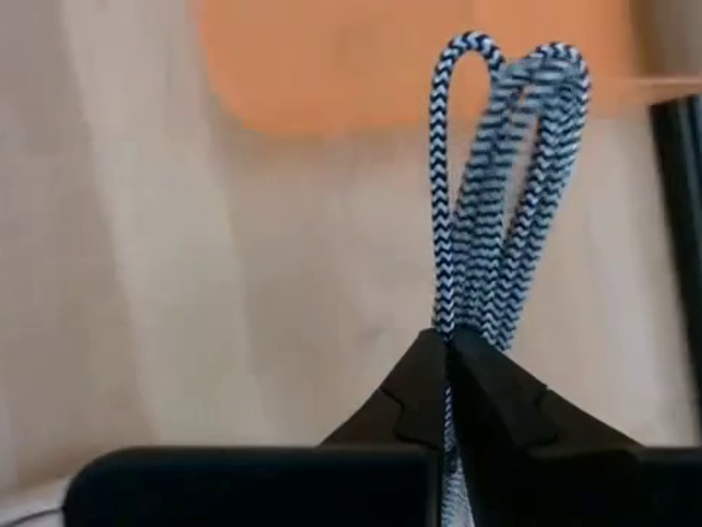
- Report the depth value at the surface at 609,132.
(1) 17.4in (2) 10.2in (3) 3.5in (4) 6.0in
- 2
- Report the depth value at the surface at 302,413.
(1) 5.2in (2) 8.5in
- 2
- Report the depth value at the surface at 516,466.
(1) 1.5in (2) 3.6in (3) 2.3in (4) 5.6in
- 3
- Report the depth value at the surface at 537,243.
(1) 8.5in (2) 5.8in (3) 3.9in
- 3
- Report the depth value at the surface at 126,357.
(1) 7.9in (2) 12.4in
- 1
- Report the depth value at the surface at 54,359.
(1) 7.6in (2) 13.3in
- 1
